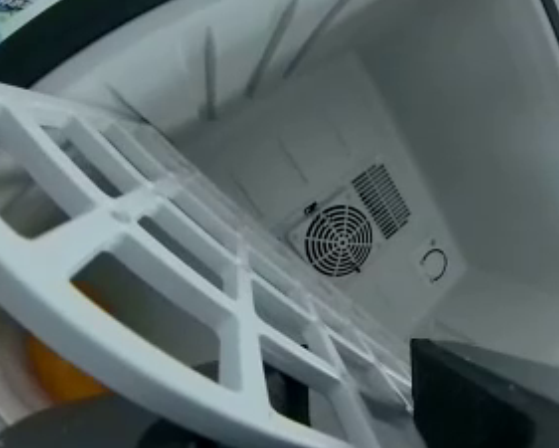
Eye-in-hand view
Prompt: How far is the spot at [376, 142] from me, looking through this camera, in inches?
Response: I'd estimate 12.8 in.

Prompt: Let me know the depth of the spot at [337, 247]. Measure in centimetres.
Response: 34.0 cm, roughly.

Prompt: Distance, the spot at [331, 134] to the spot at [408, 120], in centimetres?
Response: That's roughly 9.1 cm.

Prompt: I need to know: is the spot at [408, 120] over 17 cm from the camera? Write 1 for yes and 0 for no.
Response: 1

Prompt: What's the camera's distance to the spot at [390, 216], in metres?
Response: I'd say 0.345 m.

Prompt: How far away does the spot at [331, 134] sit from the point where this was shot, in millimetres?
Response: The spot at [331, 134] sits about 315 mm away.

